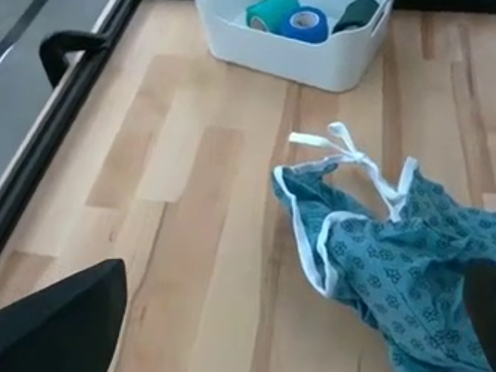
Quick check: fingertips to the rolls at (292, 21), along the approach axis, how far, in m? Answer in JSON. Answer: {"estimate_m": 0.431}
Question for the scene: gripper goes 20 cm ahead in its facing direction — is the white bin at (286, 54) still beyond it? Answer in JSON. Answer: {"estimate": true}
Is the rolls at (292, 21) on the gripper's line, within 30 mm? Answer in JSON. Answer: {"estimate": false}
